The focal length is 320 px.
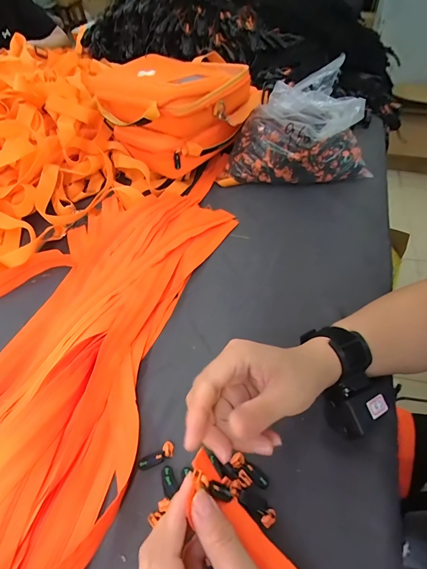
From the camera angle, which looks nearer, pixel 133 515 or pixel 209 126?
pixel 133 515

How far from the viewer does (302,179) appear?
1.850 ft

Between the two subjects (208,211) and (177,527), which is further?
(208,211)

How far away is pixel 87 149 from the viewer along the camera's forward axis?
2.009 ft

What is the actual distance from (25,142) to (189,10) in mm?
401

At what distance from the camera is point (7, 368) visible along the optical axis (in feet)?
1.30

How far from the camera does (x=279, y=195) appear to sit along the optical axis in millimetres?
572

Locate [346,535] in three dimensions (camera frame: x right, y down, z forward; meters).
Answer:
(0.114, 0.216, 0.274)

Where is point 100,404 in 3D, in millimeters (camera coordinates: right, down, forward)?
(-121, 129, 344)

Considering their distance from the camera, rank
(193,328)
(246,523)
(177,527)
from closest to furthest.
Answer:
(177,527) < (246,523) < (193,328)

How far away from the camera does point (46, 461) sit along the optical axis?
0.29m

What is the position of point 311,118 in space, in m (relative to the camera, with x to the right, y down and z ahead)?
(0.147, -0.251, 0.480)

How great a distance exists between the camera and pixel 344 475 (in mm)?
298

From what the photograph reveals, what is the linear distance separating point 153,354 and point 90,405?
0.09 metres

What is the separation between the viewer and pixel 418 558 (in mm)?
342

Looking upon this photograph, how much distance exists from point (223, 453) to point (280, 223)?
1.238ft

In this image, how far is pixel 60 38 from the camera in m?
1.06

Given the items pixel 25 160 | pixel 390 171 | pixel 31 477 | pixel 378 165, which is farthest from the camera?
pixel 390 171

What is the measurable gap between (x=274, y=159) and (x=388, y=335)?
13.58 inches

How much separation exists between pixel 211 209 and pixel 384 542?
47.2cm

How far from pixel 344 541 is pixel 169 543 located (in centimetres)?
17.3

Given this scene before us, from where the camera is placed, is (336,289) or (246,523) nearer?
(246,523)

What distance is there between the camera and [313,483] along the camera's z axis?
297 mm
